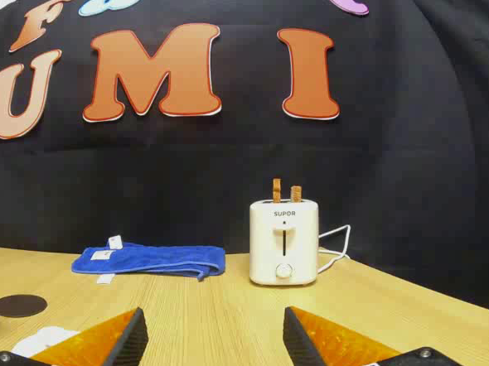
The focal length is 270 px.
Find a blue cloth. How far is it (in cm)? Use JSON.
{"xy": [196, 262], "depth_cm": 56.1}
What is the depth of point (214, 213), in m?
0.69
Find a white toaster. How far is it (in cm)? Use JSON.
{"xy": [285, 222], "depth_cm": 43.0}
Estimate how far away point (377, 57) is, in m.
0.63
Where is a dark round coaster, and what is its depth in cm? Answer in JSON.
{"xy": [20, 305], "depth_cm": 31.2}
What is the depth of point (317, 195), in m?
0.69
